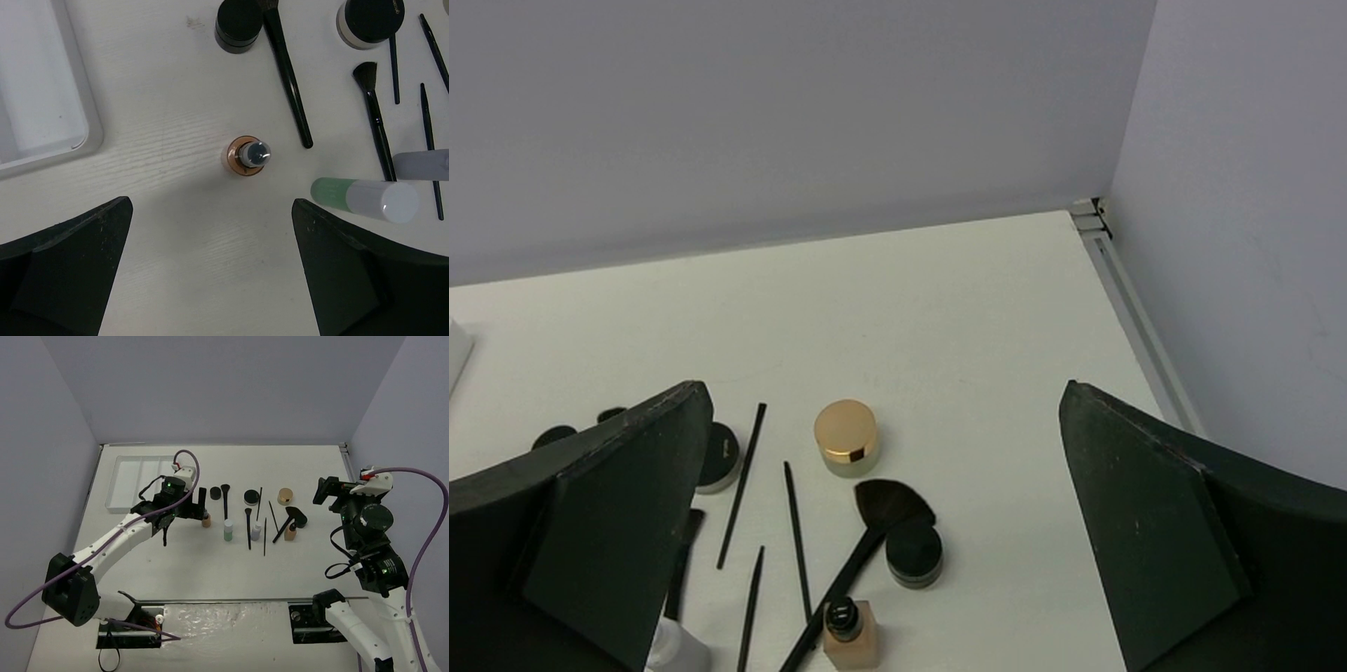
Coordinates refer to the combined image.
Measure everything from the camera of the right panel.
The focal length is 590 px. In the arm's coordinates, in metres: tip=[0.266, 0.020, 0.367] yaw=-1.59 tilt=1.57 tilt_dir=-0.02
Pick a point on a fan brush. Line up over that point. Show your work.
Fan brush: pixel (886, 507)
Where the gripper would land: (929, 670)
Gap right in the picture ≈ -0.031 m
Gap up in the picture ≈ 0.122 m
Picture right, in the arm's axes = (cos(yaw), sin(yaw)) = (cos(-1.59), sin(-1.59)) = (-0.019, -1.000)
Picture up, in the arm's axes = (-sin(yaw), cos(yaw)) = (1.000, -0.019)
Move = gap right × picture right + gap up × picture up = -0.031 × (-0.019, -1.000) + 0.122 × (1.000, -0.019) = (0.123, 0.029) m
Goal = tip + move = (0.266, 0.020) + (0.123, 0.029) = (0.389, 0.049) m
Length of the move = √(0.123² + 0.029²) = 0.126 m
Already lined up (within 0.02 m)? 0.126 ≥ 0.02, so no
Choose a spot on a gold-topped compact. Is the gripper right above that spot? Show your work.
Gold-topped compact: pixel (846, 434)
Where the gripper would land: (929, 670)
Gap right in the picture ≈ -0.063 m
Gap up in the picture ≈ 0.173 m
Picture right, in the arm's axes = (cos(yaw), sin(yaw)) = (cos(-1.59), sin(-1.59)) = (-0.019, -1.000)
Picture up, in the arm's axes = (-sin(yaw), cos(yaw)) = (1.000, -0.019)
Move = gap right × picture right + gap up × picture up = -0.063 × (-0.019, -1.000) + 0.173 × (1.000, -0.019) = (0.174, 0.060) m
Goal = tip + move = (0.266, 0.020) + (0.174, 0.060) = (0.440, 0.080) m
Length of the move = √(0.174² + 0.060²) = 0.184 m
Lined up (within 0.02 m)? 0.184 ≥ 0.02, so no
